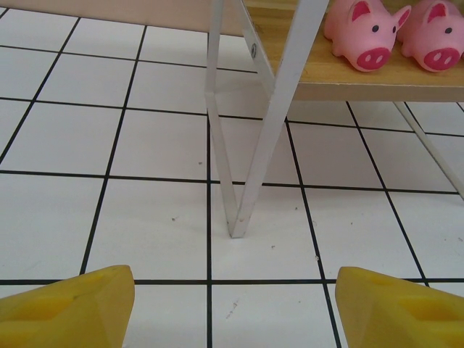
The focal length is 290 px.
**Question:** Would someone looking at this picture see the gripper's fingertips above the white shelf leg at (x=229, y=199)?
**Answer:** No.

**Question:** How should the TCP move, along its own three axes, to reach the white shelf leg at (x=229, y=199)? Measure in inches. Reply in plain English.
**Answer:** The TCP reaches the white shelf leg at (x=229, y=199) after a tool-frame translation of 0.1 in left, 2.9 in down and 6.8 in forward.

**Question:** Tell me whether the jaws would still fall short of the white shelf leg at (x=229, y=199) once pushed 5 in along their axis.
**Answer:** yes

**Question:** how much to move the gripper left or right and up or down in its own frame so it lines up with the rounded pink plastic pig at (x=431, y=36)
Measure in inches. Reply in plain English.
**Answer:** To center the rounded pink plastic pig at (x=431, y=36) on the tool axis, the gripper moves 4.2 in right and 2.8 in up.

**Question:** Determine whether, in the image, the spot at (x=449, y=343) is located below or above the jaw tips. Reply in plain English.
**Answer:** In the image, the spot at (x=449, y=343) is below the jaw tips.

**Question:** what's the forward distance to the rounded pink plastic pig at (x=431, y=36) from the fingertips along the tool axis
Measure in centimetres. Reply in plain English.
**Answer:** For the fingertips to be even with the rounded pink plastic pig at (x=431, y=36), the arm must advance 10.2 cm.

